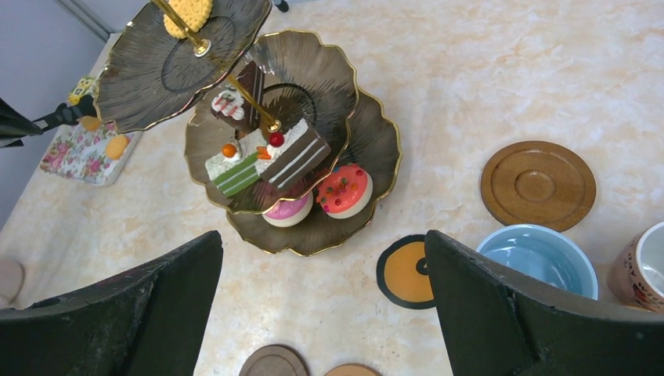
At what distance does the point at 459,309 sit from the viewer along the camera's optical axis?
0.111m

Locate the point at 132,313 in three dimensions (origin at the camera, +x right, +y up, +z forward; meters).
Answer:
(-0.047, -0.029, 0.079)

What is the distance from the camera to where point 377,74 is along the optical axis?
0.508 metres

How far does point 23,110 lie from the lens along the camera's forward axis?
28.05 inches

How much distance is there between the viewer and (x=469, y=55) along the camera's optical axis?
47.2 cm

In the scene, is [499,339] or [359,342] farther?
[359,342]

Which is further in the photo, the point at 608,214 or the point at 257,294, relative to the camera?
the point at 257,294

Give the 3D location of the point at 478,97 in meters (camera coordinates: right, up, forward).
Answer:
(0.191, 0.122, 0.441)

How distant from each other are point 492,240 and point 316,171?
167mm

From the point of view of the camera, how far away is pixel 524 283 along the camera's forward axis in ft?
0.294

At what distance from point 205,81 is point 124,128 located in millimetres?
67

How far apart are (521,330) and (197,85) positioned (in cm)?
23.6

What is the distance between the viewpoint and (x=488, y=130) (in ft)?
1.373

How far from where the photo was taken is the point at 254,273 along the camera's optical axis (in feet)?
1.440

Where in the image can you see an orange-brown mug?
(646, 270)

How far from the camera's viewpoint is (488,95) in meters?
0.437

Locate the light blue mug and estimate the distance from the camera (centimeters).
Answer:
[540, 254], 32.2 centimeters

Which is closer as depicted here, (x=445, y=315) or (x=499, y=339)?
(x=499, y=339)

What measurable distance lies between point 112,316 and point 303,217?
1.152 feet
